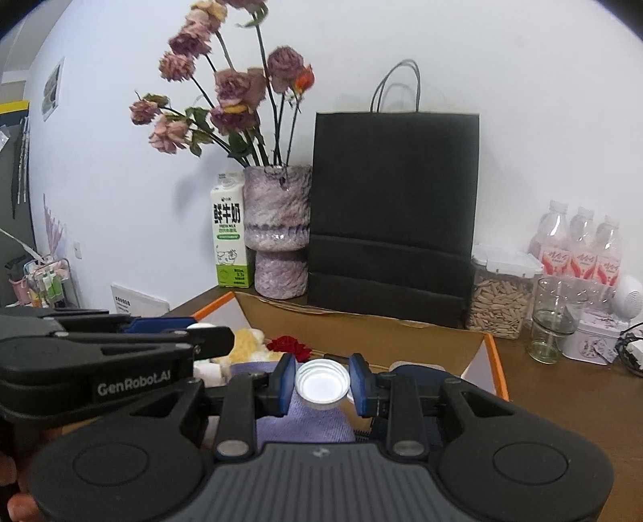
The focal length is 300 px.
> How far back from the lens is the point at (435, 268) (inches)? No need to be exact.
17 in
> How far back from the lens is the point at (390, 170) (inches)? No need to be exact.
16 in
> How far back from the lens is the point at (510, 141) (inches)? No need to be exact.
16 in
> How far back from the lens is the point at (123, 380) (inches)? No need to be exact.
3 in
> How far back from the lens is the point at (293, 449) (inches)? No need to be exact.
2 in
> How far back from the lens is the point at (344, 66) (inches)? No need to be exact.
18 in
